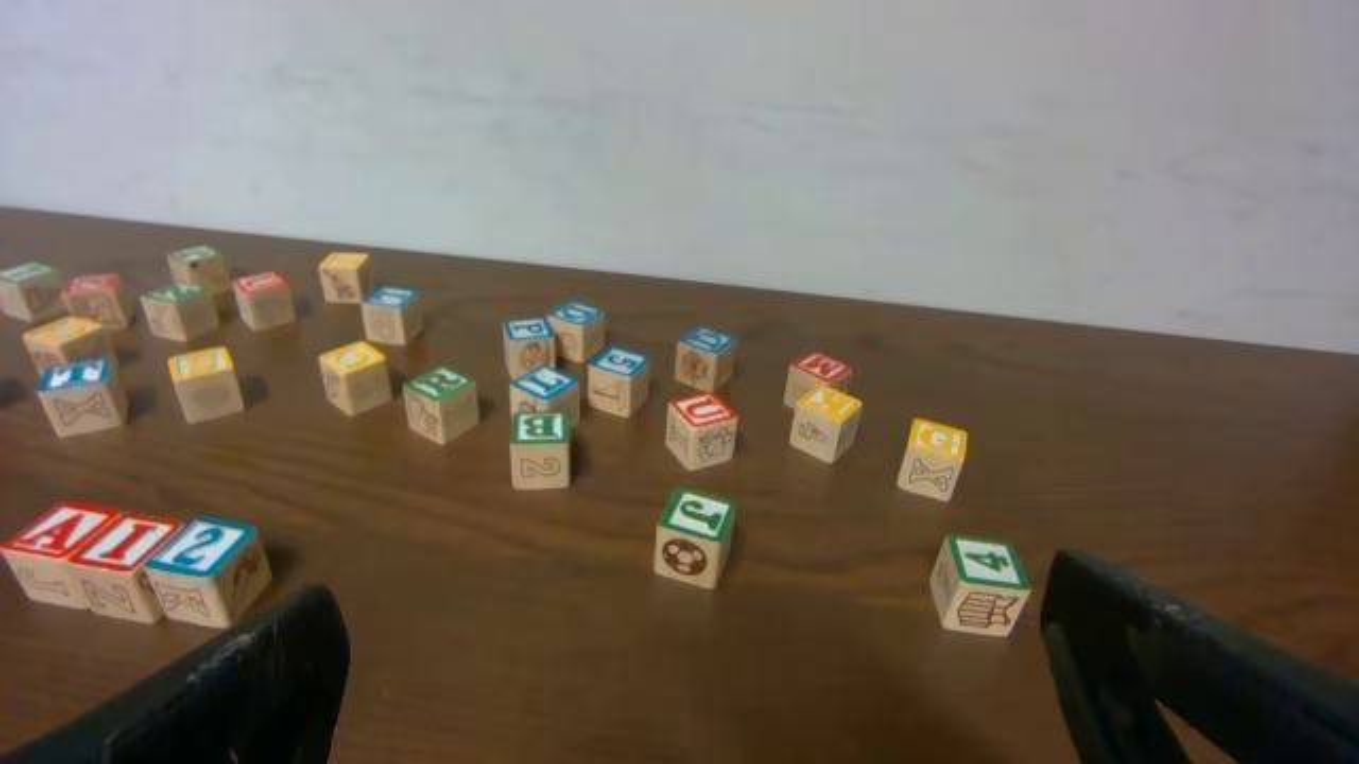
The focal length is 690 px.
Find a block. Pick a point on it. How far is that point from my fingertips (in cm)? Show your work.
Where the fingertips would meet: pixel (671, 631), depth: about 9.5 cm
Block: pixel (979, 580), depth: about 29.4 cm
Ahead = object depth - fingertip depth = 29.4 - 9.5 = 19.9 cm
Right of the fingertips: about 13.2 cm
Down from the fingertips: about 5.2 cm
Straight-line distance = sqrt(ahead^2 + right^2 + down^2) = sqrt(19.9^2 + 13.2^2 + 5.2^2) = 24.4 cm
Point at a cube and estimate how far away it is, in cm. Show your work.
Location: (695, 523)
Edge pixels: (682, 579), (705, 493)
Size in the image = sqrt((705 - 682)^2 + (579 - 493)^2) = 89 px
Actual size: about 4.1 cm
Depth = focal length * actual size / size in the image = 690 * 4.1 / 89 = 31.8 cm
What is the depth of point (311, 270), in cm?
59.1
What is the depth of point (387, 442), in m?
0.397
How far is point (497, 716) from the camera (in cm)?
25.9
